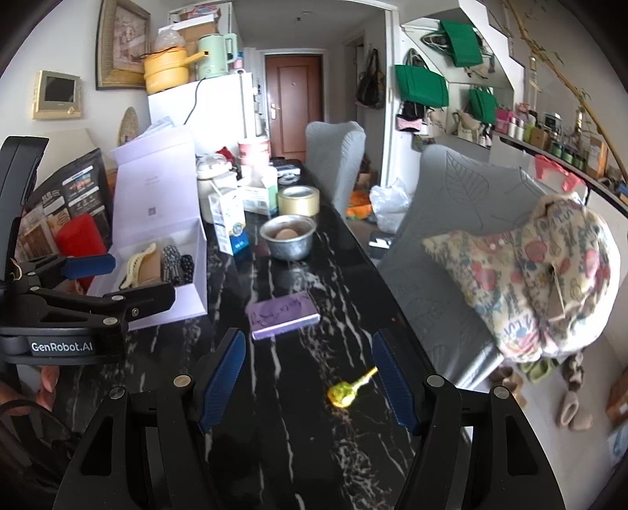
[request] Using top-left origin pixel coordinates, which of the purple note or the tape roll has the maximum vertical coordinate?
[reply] The purple note
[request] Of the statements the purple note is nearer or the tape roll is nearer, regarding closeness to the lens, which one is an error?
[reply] The tape roll is nearer
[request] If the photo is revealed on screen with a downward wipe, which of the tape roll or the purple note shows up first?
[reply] The tape roll
